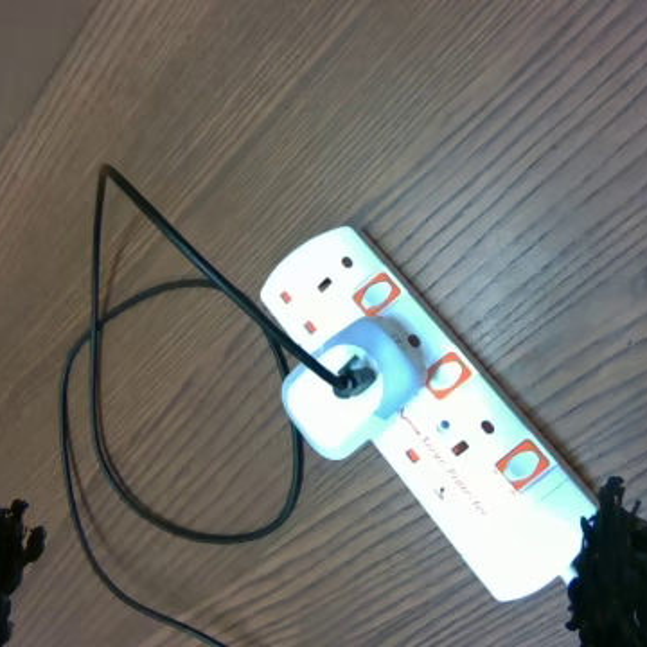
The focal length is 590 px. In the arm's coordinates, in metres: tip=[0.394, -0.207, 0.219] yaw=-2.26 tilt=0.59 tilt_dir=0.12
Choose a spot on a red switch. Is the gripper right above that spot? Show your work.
Red switch: at (446, 378)
Where the gripper would land: (500, 374)
Gap right in the picture ~ -0.023 m
Gap up in the picture ~ -0.001 m
Picture right, in the arm's axes = (cos(yaw), sin(yaw)) = (cos(-2.26), sin(-2.26)) = (-0.636, -0.772)
Picture up, in the arm's axes = (-sin(yaw), cos(yaw)) = (0.772, -0.636)
Move = gap right * picture right + gap up * picture up = -0.023 * (-0.636, -0.772) + (-0.001) * (0.772, -0.636) = (0.014, 0.018) m
New position = tip + move = (0.394, -0.207) + (0.014, 0.018) = (0.408, -0.189) m
Distance to move = sqrt(0.014**2 + 0.018**2) = 0.023 m
Lined up (within 0.02 m)? 0.023 >= 0.02, so no
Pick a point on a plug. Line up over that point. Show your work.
Plug: at (338, 392)
Where the gripper would land: (500, 374)
Gap right in the picture ~ -0.056 m
Gap up in the picture ~ -0.002 m
Picture right, in the arm's axes = (cos(yaw), sin(yaw)) = (cos(-2.26), sin(-2.26)) = (-0.636, -0.772)
Picture up, in the arm's axes = (-sin(yaw), cos(yaw)) = (0.772, -0.636)
Move = gap right * picture right + gap up * picture up = -0.056 * (-0.636, -0.772) + (-0.002) * (0.772, -0.636) = (0.034, 0.045) m
New position = tip + move = (0.394, -0.207) + (0.034, 0.045) = (0.428, -0.162) m
Distance to move = sqrt(0.034**2 + 0.045**2) = 0.056 m
Lined up already (within 0.02 m)? 0.056 >= 0.02, so no
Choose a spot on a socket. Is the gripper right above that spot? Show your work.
Socket: at (455, 450)
Where the gripper would land: (500, 374)
Gap right in the picture ~ -0.016 m
Gap up in the picture ~ -0.035 m
Picture right, in the arm's axes = (cos(yaw), sin(yaw)) = (cos(-2.26), sin(-2.26)) = (-0.636, -0.772)
Picture up, in the arm's axes = (-sin(yaw), cos(yaw)) = (0.772, -0.636)
Move = gap right * picture right + gap up * picture up = -0.016 * (-0.636, -0.772) + (-0.035) * (0.772, -0.636) = (-0.017, 0.035) m
New position = tip + move = (0.394, -0.207) + (-0.017, 0.035) = (0.377, -0.172) m
Distance to move = sqrt((-0.017)**2 + 0.035**2) = 0.039 m
Lined up (within 0.02 m)? 0.039 >= 0.02, so no
